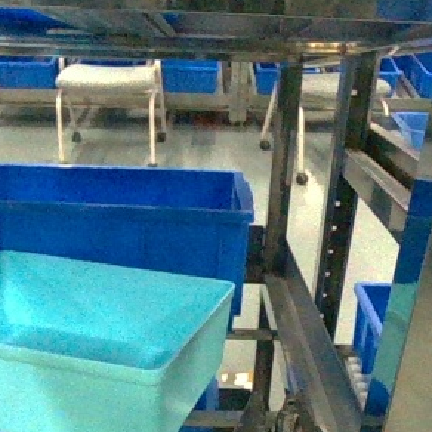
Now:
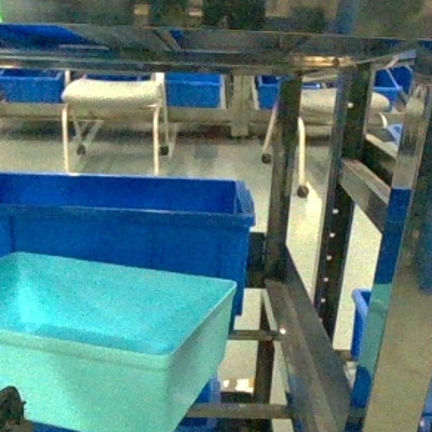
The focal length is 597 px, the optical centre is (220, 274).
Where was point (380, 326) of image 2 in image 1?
[397, 348]
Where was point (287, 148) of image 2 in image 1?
[287, 136]
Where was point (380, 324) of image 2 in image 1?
[397, 346]
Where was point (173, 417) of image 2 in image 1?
out of view
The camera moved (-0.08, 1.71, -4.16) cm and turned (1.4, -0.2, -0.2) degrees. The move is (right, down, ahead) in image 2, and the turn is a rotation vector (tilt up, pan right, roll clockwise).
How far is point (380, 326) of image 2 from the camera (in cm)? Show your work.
Match in image 1: (397, 348)
Lens distortion: small
Corrected for the turn = (397, 348) rotated by (-1.4, 0.2, 0.2) degrees = (400, 364)
Disparity in y = 364 - 326 = 38 px
Pixels from centre = 364 - 274 = 90 px
Depth = (focal length * move down - pixels from centre * move ahead) / disparity = (597 * 1.71 - 90 * (-4.16)) / 38 = (1020.87 - (-374.4)) / 38 = 1395.27 / 38 = 36.7 cm
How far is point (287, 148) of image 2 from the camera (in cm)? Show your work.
Match in image 1: (287, 136)
Lens distortion: small
Corrected for the turn = (287, 136) rotated by (-1.4, 0.2, 0.2) degrees = (289, 151)
Disparity in y = 151 - 148 = 3 px, too small to triangulate
Depth ≈ 89.4 cm
